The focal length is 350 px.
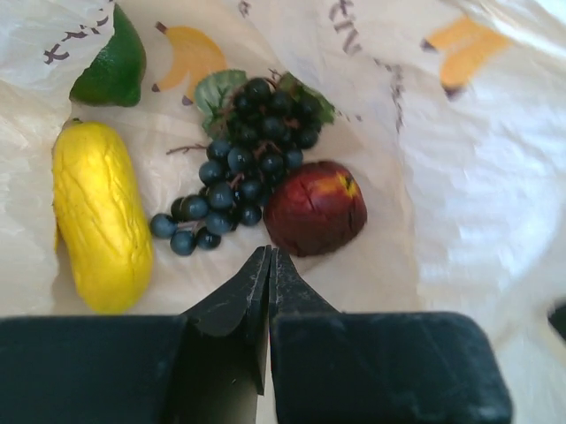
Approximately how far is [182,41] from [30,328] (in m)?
0.28

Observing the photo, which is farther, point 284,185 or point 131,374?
point 284,185

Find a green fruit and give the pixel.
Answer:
[112, 63]

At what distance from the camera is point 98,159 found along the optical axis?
20.5cm

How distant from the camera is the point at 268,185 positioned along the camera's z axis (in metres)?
0.25

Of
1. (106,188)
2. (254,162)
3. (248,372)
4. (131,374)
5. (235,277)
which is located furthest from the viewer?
(254,162)

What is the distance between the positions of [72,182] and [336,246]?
171mm

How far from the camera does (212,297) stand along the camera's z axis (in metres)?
0.09

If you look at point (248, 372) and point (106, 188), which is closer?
point (248, 372)

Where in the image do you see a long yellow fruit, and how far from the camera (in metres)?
[100,217], 0.201 metres

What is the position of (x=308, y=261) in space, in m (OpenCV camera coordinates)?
(0.017, 0.034, 0.266)

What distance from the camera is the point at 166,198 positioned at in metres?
0.26

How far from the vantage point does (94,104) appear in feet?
0.77

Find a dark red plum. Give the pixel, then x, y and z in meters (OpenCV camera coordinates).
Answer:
[315,208], at (0.019, -0.005, 0.220)

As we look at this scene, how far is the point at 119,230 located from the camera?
20.6 cm

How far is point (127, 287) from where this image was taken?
20.7cm

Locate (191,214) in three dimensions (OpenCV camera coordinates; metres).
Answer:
(-0.064, -0.002, 0.234)

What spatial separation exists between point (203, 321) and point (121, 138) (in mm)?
219

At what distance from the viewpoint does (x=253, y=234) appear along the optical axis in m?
0.27

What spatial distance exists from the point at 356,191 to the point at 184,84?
0.507 feet
